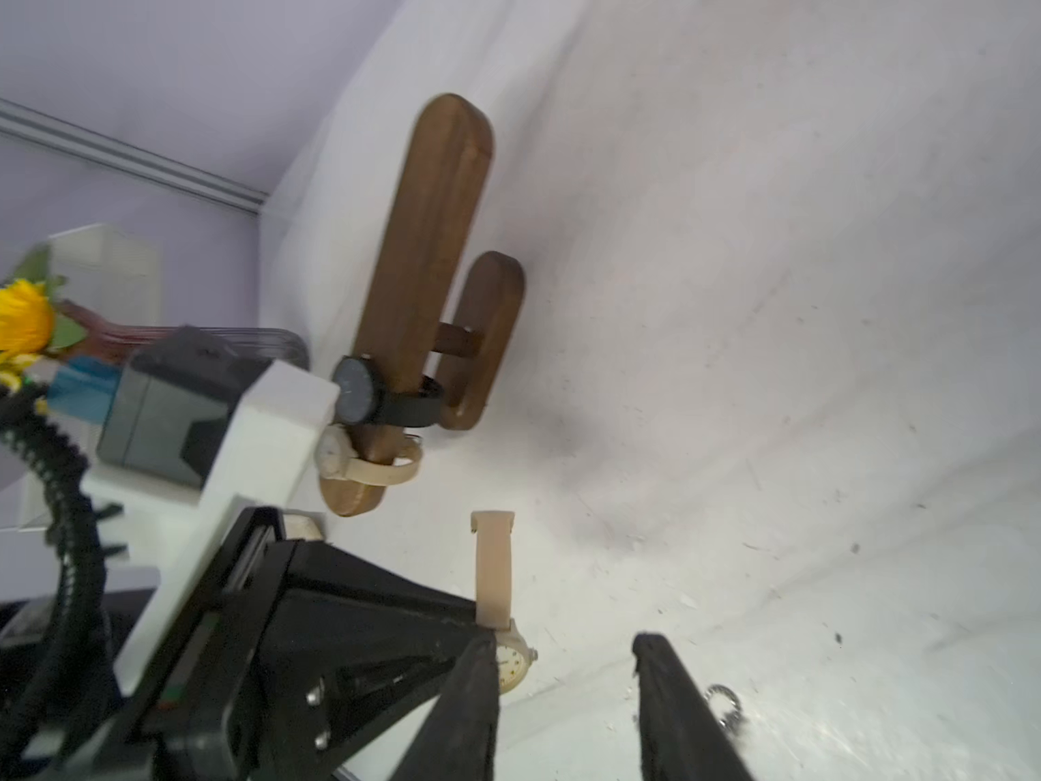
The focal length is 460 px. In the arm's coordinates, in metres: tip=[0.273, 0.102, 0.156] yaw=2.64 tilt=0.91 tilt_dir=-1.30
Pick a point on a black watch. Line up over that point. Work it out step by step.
Black watch: at (368, 404)
Going straight down, the gripper lands at: (784, 560)
Offset right in the image ≈ -0.205 m
Offset up in the image ≈ 0.071 m
Image right, in the arm's axes = (cos(yaw), sin(yaw)) = (cos(2.64), sin(2.64)) = (-0.877, 0.481)
Image up, in the arm's axes = (-sin(yaw), cos(yaw)) = (-0.481, -0.877)
Move = offset right × image right + offset up × image up = -0.205 × (-0.877, 0.481) + 0.071 × (-0.481, -0.877) = (0.146, -0.161) m
Target = tip + move = (0.273, 0.102) + (0.146, -0.161) = (0.419, -0.059) m
Distance to move = √(0.146² + (-0.161)²) = 0.217 m
Lined up already (within 0.02 m)? 0.217 ≥ 0.02, so no
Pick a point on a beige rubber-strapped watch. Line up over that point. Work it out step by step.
Beige rubber-strapped watch: at (491, 524)
Going straight down, the gripper lands at: (784, 560)
Offset right in the image ≈ -0.094 m
Offset up in the image ≈ 0.013 m
Image right, in the arm's axes = (cos(yaw), sin(yaw)) = (cos(2.64), sin(2.64)) = (-0.877, 0.481)
Image up, in the arm's axes = (-sin(yaw), cos(yaw)) = (-0.481, -0.877)
Move = offset right × image right + offset up × image up = -0.094 × (-0.877, 0.481) + 0.013 × (-0.481, -0.877) = (0.076, -0.057) m
Target = tip + move = (0.273, 0.102) + (0.076, -0.057) = (0.349, 0.045) m
Distance to move = √(0.076² + (-0.057)²) = 0.095 m
Lined up already (within 0.02 m)? 0.095 ≥ 0.02, so no
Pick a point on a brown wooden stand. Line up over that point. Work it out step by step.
Brown wooden stand: at (450, 149)
Going straight down, the gripper lands at: (784, 560)
Offset right in the image ≈ -0.134 m
Offset up in the image ≈ 0.197 m
Image right, in the arm's axes = (cos(yaw), sin(yaw)) = (cos(2.64), sin(2.64)) = (-0.877, 0.481)
Image up, in the arm's axes = (-sin(yaw), cos(yaw)) = (-0.481, -0.877)
Move = offset right × image right + offset up × image up = -0.134 × (-0.877, 0.481) + 0.197 × (-0.481, -0.877) = (0.023, -0.237) m
Target = tip + move = (0.273, 0.102) + (0.023, -0.237) = (0.296, -0.135) m
Distance to move = √(0.023² + (-0.237)²) = 0.238 m
Lined up already (within 0.02 m)? 0.238 ≥ 0.02, so no
